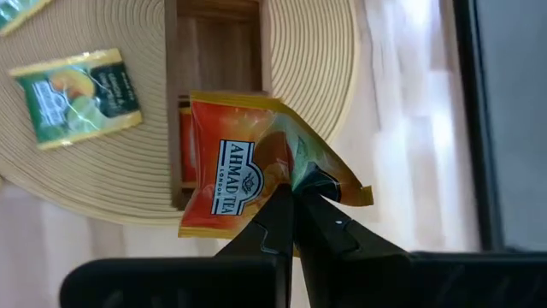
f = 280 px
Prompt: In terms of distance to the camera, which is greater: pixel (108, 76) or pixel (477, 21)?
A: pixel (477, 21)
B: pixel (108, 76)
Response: A

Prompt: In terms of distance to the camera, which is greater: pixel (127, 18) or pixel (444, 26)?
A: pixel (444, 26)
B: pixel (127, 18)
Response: A

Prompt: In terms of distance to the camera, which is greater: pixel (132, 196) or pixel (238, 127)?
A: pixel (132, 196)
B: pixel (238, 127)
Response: A

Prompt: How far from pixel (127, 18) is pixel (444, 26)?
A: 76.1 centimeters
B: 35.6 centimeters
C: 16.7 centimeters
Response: B

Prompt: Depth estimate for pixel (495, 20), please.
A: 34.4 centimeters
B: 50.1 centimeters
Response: A

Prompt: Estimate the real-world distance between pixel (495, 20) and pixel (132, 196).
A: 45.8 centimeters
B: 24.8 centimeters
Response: A

